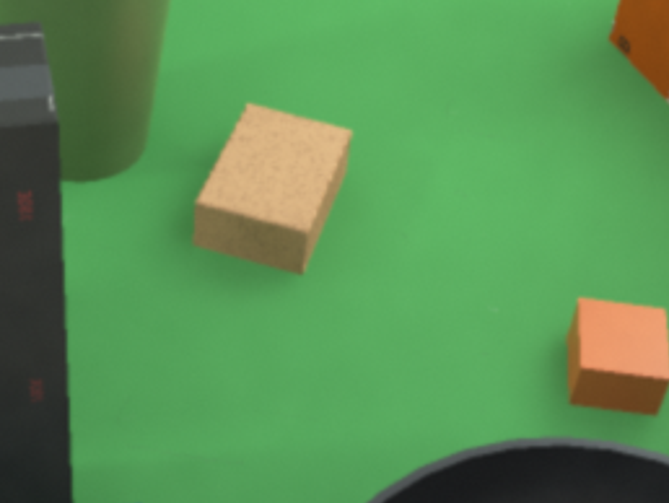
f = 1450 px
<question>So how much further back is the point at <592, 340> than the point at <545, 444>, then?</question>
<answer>Around 8.0 centimetres.</answer>
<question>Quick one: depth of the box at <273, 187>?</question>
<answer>Around 55.3 centimetres.</answer>
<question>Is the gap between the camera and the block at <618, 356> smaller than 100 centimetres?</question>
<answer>Yes.</answer>
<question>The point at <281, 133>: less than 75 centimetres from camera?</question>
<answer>Yes.</answer>
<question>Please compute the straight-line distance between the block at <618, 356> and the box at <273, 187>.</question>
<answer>Around 14.3 centimetres.</answer>
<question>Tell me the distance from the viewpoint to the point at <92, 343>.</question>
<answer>Around 52.5 centimetres.</answer>
